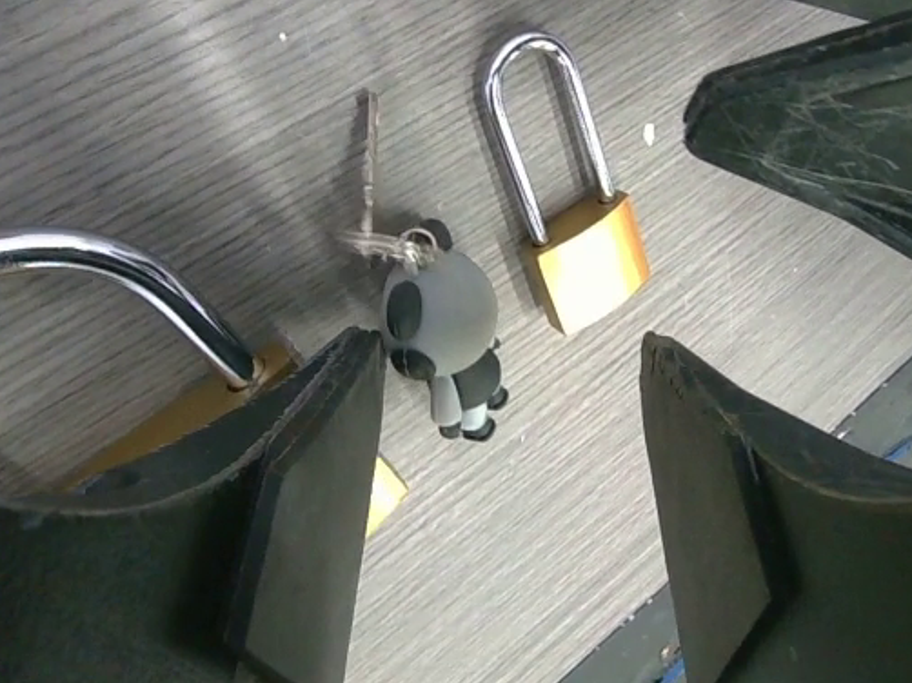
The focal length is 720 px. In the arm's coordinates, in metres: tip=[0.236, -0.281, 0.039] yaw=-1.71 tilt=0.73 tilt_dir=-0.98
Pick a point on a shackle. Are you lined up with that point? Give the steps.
Shackle: pixel (551, 46)
Where the gripper would land if lowered vertically: (451, 295)
Offset right in the picture: about 0.024 m
Offset up in the picture: about 0.057 m
Picture right, in the arm's axes = (cos(yaw), sin(yaw)) = (cos(-1.71), sin(-1.71)) = (-0.139, -0.990)
Picture up, in the arm's axes = (-sin(yaw), cos(yaw)) = (0.990, -0.139)
Move = offset right * picture right + offset up * picture up = 0.024 * (-0.139, -0.990) + 0.057 * (0.990, -0.139) = (0.053, -0.032) m
Target = tip + move = (0.236, -0.281) + (0.053, -0.032) = (0.289, -0.313) m
Length of the move = sqrt(0.053^2 + (-0.032)^2) = 0.062 m
Lined up (within 0.02 m)? 0.062 >= 0.02, so no
